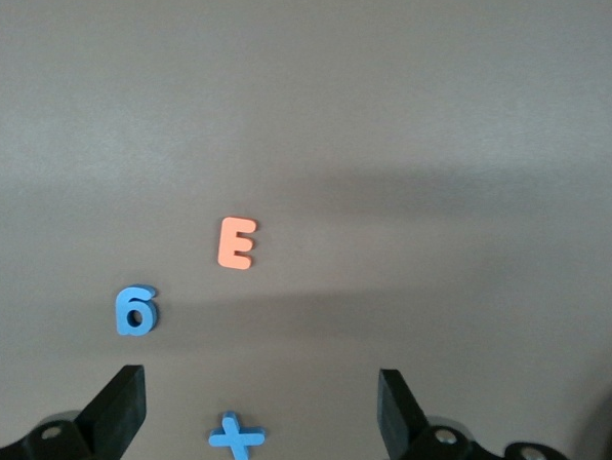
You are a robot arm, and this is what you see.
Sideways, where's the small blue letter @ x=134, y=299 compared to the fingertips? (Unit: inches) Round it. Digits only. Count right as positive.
-3
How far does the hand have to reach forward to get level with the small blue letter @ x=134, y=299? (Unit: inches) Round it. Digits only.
4
